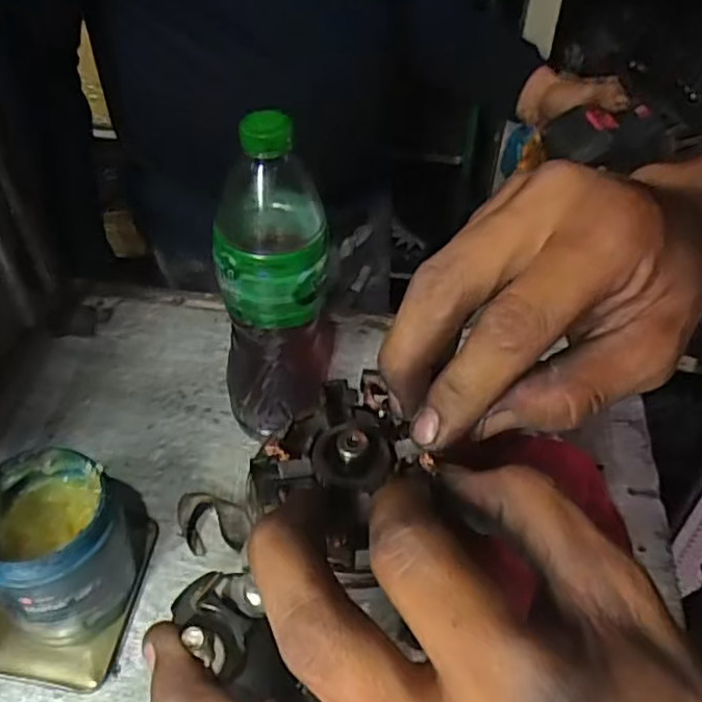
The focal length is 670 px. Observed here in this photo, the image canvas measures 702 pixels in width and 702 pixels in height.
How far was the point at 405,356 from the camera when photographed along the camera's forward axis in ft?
0.726

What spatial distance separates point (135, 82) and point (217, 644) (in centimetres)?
75.0

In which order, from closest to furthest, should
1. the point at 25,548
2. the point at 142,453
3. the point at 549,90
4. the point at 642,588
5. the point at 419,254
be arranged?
1. the point at 642,588
2. the point at 25,548
3. the point at 142,453
4. the point at 549,90
5. the point at 419,254

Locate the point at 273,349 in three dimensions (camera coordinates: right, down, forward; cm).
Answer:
(-5.6, -0.1, 47.6)

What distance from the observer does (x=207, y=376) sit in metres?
0.609

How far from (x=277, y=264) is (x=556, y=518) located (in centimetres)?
26.1

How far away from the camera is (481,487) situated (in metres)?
0.208

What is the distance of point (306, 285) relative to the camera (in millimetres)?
429

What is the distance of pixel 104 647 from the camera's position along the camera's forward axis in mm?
438

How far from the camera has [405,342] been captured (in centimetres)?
21.9

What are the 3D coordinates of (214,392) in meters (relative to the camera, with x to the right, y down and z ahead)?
(-0.125, 0.037, 0.599)

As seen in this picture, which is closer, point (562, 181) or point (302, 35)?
point (562, 181)

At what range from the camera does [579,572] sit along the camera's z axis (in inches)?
7.31

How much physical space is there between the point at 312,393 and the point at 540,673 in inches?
14.96

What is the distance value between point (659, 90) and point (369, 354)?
79.7 centimetres

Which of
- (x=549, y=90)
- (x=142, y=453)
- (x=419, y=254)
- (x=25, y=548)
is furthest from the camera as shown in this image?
(x=419, y=254)

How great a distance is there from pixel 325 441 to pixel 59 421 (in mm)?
422

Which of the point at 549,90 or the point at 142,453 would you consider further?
the point at 549,90

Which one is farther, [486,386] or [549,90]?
[549,90]

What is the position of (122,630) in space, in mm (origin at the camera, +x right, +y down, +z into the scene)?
(-158, 193, 448)

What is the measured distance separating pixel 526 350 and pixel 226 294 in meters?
0.278

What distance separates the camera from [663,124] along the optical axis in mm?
656

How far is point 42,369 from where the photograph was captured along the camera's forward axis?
0.609m
